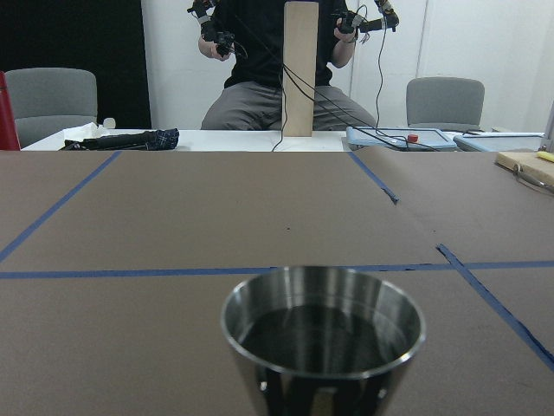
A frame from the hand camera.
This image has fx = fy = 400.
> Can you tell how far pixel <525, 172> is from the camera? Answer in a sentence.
In this image, the depth of pixel <525, 172> is roughly 0.597m.
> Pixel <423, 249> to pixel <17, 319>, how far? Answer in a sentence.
In the real scene, pixel <423, 249> and pixel <17, 319> are separated by 0.344m, point to point.
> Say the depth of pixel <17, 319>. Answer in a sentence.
Relative to the camera, pixel <17, 319> sits at a depth of 0.281m.
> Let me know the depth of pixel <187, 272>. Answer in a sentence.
From the lens, pixel <187, 272> is about 0.343m away.
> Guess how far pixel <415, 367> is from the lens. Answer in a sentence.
Looking through the camera, pixel <415, 367> is about 0.249m away.
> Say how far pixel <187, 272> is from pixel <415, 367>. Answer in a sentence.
Pixel <187, 272> and pixel <415, 367> are 0.192m apart.
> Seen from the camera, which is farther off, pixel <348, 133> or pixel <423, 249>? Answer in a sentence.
Ranking pixel <348, 133> and pixel <423, 249> by depth, the farther comes out as pixel <348, 133>.
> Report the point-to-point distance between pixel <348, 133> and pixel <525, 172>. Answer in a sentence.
Measured point to point, pixel <348, 133> and pixel <525, 172> are 0.680m apart.
